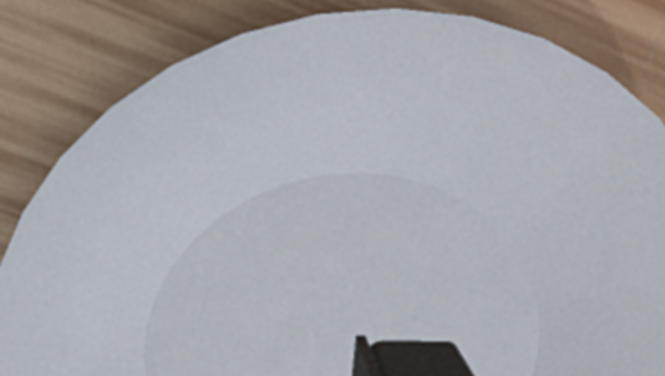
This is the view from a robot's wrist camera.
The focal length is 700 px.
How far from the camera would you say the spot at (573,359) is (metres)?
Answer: 0.274 m.
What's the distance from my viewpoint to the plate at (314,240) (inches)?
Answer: 9.6 in.
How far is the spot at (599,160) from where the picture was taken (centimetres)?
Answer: 24.0 cm.
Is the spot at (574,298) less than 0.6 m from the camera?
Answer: Yes.
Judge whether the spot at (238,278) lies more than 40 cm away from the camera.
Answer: No.
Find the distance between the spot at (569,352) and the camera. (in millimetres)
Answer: 273 mm.
